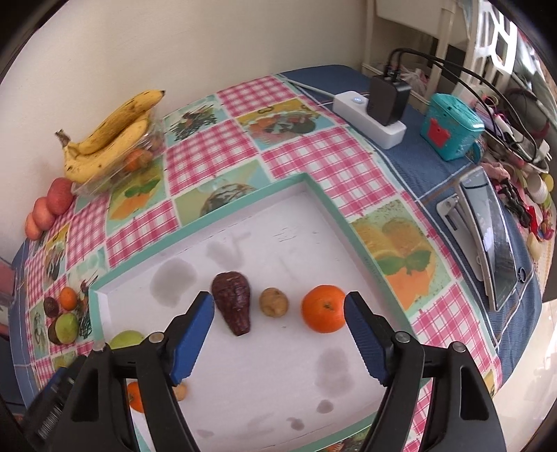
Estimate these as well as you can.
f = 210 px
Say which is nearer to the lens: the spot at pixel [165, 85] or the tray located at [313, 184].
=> the tray located at [313, 184]
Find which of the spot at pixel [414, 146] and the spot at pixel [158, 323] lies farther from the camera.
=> the spot at pixel [414, 146]
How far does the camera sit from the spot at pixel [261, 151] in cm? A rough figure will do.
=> 24 cm
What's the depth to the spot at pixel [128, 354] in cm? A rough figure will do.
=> 6 cm
